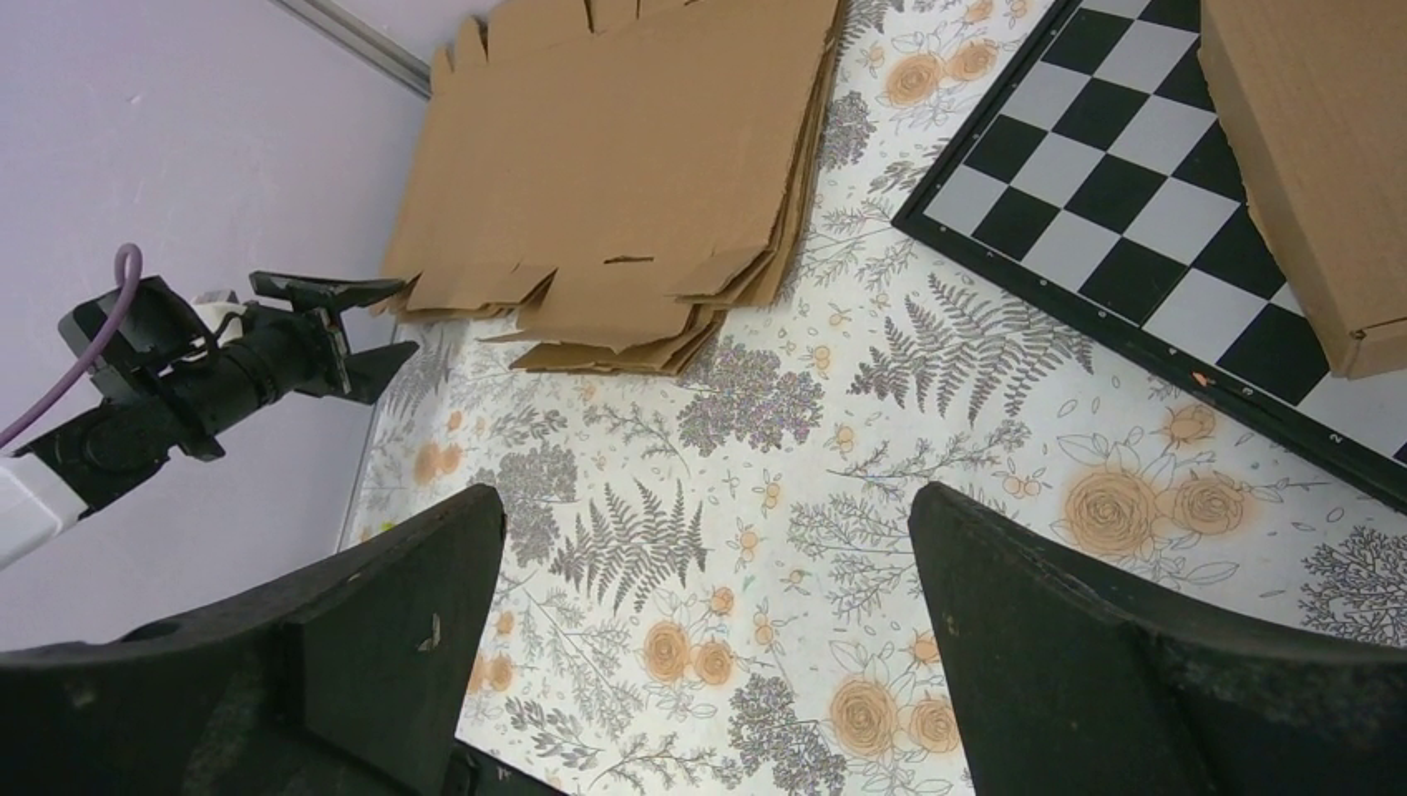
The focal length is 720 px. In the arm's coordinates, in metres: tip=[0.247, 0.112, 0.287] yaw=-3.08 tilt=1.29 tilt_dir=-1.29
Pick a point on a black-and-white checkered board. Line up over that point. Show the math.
Black-and-white checkered board: pixel (1077, 198)
Going straight down, the gripper lands at: (1045, 589)
Gap right in the picture ≈ 0.052 m
Gap up in the picture ≈ 0.197 m
Picture right, in the arm's axes = (cos(yaw), sin(yaw)) = (cos(-3.08), sin(-3.08)) = (-0.998, -0.062)
Picture up, in the arm's axes = (-sin(yaw), cos(yaw)) = (0.062, -0.998)
Move = gap right × picture right + gap up × picture up = 0.052 × (-0.998, -0.062) + 0.197 × (0.062, -0.998) = (-0.040, -0.200) m
New position = tip + move = (0.247, 0.112) + (-0.040, -0.200) = (0.207, -0.088) m
Distance to move = √((-0.040)² + (-0.200)²) = 0.204 m
Lined up already (within 0.02 m)? 0.204 ≥ 0.02, so no
